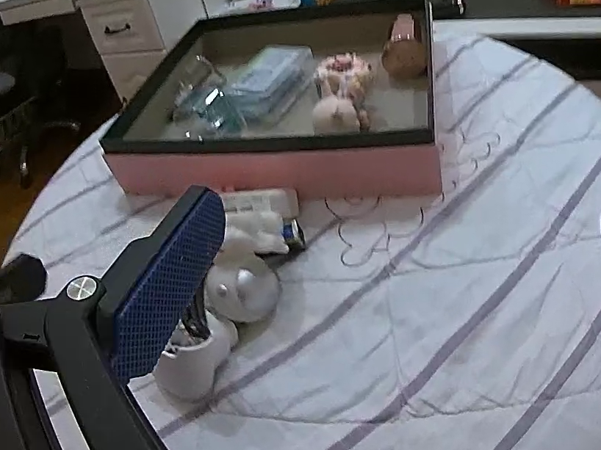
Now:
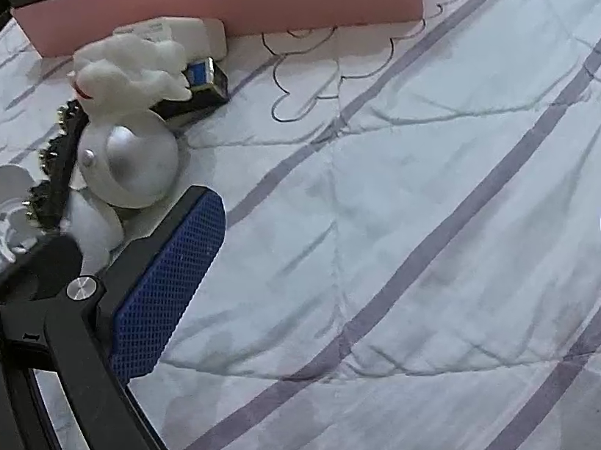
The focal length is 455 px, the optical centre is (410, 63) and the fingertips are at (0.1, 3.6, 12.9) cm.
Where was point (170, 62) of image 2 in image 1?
[273, 226]
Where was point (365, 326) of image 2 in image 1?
[415, 388]
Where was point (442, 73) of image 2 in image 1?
[457, 233]
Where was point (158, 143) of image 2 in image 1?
[267, 280]
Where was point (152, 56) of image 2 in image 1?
[260, 222]
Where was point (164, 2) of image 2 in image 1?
[248, 173]
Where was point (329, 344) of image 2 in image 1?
[393, 400]
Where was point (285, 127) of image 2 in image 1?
[352, 269]
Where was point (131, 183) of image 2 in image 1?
[249, 306]
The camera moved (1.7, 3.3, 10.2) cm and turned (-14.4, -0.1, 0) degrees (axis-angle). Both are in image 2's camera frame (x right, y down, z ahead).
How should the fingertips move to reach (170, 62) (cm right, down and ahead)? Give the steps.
Same point in image 1: (273, 226)
Lens distortion: too large to triangulate
Estimated depth ≈ 16.6 cm
Right of the camera ≈ -9.7 cm
Down from the camera ≈ -0.1 cm
Offset = (right, down, depth) - fingertips = (-9.7, -0.1, 16.6) - (0.1, 3.6, 12.9) = (-9.8, -3.7, 3.7) cm
Is that point where the fingertips would close? no
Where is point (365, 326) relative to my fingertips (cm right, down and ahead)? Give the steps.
Same point in image 1: (415, 388)
Lens distortion: too large to triangulate
Estimated depth ≈ 12.4 cm
Right of the camera ≈ -1.4 cm
Down from the camera ≈ 8.2 cm
Offset = (right, down, depth) - fingertips = (-1.4, 8.2, 12.4) - (0.1, 3.6, 12.9) = (-1.5, 4.6, -0.5) cm
Is that point where the fingertips would close? no
